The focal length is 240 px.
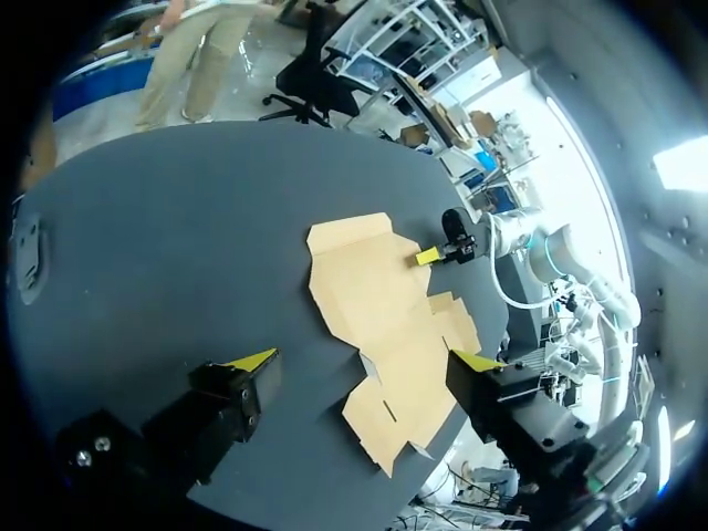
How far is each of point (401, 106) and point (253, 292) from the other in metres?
3.898

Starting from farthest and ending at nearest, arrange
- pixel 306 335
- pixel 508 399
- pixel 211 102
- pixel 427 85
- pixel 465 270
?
pixel 427 85
pixel 211 102
pixel 465 270
pixel 306 335
pixel 508 399

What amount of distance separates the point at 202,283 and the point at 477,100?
476.7 centimetres

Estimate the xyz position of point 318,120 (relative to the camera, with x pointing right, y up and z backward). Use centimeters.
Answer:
(-32.3, 107.3, -135.1)

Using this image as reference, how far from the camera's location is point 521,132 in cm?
312.5

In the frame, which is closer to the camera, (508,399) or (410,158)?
(508,399)

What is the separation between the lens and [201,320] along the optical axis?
19.1 centimetres

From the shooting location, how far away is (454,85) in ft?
8.551

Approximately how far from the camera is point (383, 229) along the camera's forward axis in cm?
41.8

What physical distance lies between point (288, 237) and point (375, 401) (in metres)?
0.251

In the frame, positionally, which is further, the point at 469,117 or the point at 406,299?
the point at 469,117

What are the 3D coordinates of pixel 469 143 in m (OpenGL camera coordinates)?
(0.727, 0.902, -1.312)

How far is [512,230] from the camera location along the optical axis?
43.1 centimetres

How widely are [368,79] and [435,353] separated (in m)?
3.125

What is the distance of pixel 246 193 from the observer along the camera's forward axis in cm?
26.8

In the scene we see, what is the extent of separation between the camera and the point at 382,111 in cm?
257.6

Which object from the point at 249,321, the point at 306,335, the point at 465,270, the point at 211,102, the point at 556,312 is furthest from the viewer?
the point at 556,312

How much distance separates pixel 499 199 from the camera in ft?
11.508

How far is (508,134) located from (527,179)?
0.981m

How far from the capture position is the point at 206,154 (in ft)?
0.785

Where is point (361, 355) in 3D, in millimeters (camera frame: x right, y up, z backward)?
(-4, -110, -299)

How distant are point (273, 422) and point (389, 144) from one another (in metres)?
0.664

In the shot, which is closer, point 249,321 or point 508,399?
point 508,399
